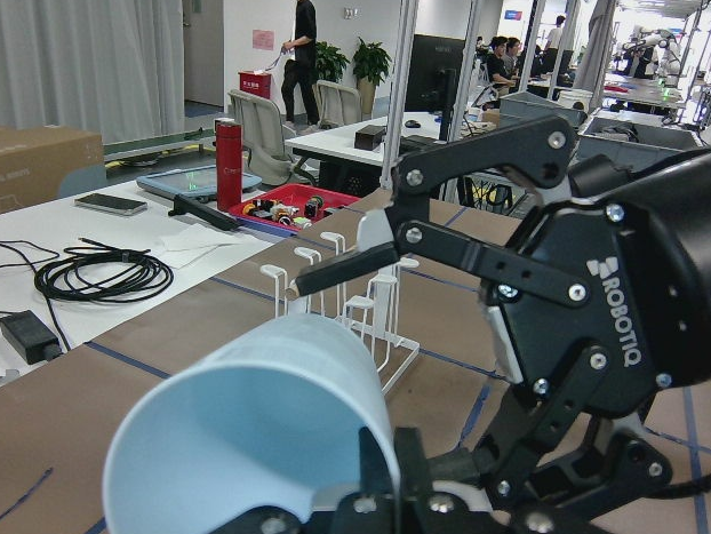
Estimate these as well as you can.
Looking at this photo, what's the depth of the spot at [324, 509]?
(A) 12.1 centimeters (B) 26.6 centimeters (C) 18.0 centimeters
A
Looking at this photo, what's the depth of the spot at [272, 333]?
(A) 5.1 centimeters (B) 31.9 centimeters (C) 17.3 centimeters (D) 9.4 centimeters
C
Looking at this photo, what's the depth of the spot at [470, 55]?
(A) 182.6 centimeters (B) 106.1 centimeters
A
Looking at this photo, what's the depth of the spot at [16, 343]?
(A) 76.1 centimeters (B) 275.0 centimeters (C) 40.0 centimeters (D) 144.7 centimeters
A
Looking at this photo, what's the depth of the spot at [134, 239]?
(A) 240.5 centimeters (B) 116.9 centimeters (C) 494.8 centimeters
B
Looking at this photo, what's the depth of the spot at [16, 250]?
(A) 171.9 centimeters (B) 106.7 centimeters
B
